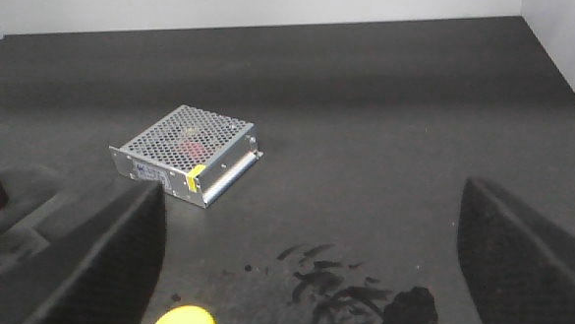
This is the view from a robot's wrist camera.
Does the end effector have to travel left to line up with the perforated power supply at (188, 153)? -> yep
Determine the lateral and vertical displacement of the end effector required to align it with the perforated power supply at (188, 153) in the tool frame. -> 4.9 in to the left, then 6.6 in down
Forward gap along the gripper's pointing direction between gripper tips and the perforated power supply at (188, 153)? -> 13.8 in
